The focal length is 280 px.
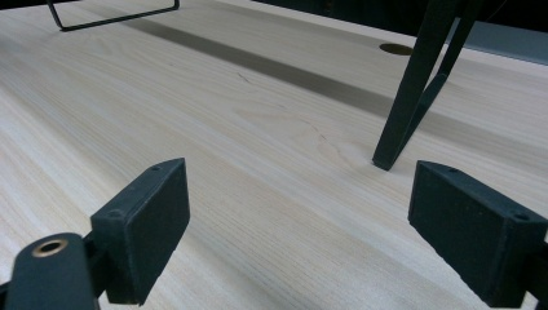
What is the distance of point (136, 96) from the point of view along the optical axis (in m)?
0.35

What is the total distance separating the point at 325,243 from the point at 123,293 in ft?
0.51

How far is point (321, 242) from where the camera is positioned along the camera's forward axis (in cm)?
20.2

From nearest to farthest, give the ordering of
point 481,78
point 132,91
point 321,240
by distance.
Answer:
1. point 321,240
2. point 132,91
3. point 481,78

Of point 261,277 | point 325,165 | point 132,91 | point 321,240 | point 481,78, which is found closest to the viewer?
point 261,277

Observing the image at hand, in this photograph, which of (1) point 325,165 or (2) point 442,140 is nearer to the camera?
(1) point 325,165

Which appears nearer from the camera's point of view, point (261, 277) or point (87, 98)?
point (261, 277)

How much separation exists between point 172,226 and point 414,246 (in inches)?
7.23

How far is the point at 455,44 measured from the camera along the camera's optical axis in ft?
1.39

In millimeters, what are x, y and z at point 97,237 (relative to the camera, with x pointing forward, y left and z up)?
(64, 40, -19)

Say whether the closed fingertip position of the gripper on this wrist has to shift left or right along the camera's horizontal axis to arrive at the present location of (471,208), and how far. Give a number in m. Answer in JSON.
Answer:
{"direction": "right", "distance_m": 0.044}

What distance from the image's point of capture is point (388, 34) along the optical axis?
62.8 centimetres

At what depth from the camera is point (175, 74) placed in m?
0.40

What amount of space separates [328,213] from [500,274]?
0.515 feet

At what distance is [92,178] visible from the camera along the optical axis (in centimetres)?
23.7

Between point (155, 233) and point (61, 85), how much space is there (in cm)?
38.7

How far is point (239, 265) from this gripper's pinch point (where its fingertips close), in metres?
0.10

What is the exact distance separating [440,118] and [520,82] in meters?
0.23

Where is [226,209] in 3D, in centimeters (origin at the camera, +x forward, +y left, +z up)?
(22.0, 3.7, -4.3)

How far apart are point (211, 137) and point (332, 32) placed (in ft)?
1.47

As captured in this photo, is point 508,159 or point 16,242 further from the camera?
point 508,159

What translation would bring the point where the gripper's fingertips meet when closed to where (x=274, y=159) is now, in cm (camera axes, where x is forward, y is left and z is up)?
(15.8, 0.8, 0.2)

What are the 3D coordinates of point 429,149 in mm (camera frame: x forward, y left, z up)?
(298, -166, 6)

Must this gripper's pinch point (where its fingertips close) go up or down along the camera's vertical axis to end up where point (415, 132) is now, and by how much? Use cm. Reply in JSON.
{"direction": "up", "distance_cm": 3.2}

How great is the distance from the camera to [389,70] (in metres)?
0.46

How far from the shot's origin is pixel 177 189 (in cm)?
8.9

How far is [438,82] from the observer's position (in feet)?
1.39
